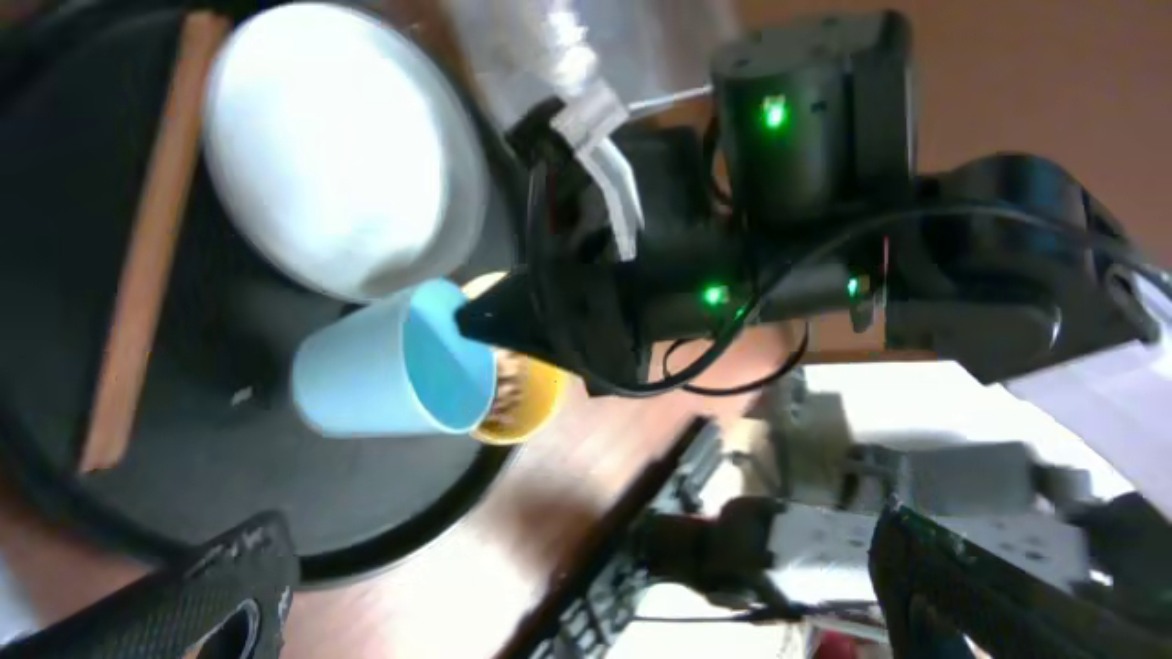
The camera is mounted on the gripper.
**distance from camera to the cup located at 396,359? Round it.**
about 27 cm

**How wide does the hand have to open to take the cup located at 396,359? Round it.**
about 7 cm

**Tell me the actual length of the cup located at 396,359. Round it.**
about 11 cm

